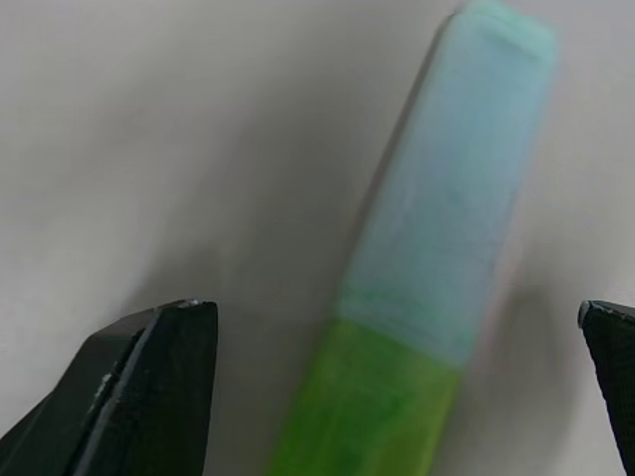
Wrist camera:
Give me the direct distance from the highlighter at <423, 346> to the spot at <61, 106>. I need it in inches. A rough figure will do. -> Somewhere around 3 in.
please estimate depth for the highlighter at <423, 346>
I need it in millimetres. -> It's 94 mm away.
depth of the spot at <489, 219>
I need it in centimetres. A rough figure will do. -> Estimated at 10 cm.
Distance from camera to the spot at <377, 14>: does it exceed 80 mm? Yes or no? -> Yes.
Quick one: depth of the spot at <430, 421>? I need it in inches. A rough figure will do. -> It's 4 in away.
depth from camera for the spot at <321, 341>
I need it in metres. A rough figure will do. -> Around 0.10 m.
